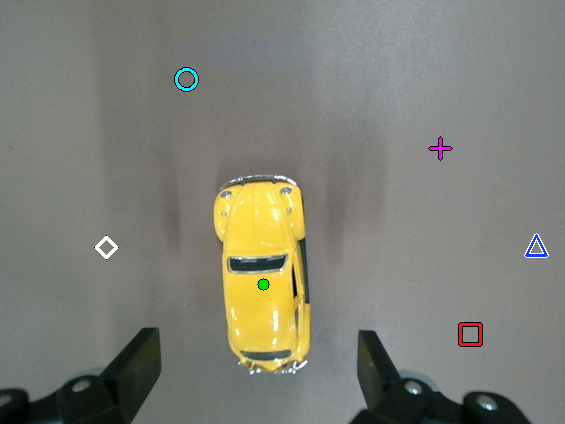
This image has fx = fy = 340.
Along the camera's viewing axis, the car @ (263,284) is 0.160m out.
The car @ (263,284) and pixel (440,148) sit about 0.115m from each other.
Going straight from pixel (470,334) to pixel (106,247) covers 0.216m.
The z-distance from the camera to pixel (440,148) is 0.179m.
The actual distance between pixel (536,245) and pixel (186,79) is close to 0.208m.
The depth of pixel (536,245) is 0.184m.
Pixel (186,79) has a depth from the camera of 0.179m.
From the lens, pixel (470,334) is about 0.195m away.
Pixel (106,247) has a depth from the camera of 0.197m.
